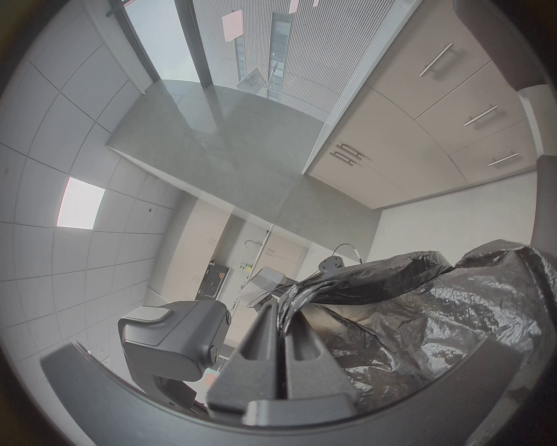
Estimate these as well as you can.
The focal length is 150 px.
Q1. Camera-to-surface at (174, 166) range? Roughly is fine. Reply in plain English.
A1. Maybe 100cm.

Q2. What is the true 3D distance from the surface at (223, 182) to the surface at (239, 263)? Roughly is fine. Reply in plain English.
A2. roughly 212cm

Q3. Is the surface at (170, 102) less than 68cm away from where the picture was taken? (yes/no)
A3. No.

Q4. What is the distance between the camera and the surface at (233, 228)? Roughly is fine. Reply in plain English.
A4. Depth: 287cm.

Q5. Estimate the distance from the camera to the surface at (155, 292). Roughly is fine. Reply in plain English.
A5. Around 254cm.

